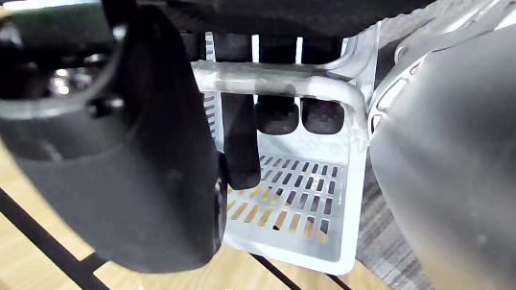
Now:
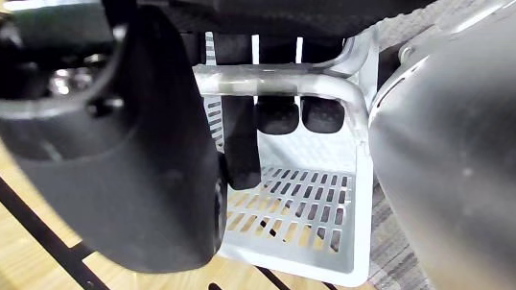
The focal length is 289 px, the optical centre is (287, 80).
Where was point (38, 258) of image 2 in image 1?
[48, 273]
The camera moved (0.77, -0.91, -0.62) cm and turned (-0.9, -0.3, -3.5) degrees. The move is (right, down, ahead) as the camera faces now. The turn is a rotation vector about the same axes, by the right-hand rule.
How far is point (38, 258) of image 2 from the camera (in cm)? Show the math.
In image 1: (48, 273)
Lens distortion: small
With the camera's turn undone = (48, 273) rotated by (0.9, 0.3, 3.5) degrees = (42, 251)
Parallax in y = 251 - 258 = -7 px, too small to triangulate
Depth by eye: about 22.1 cm
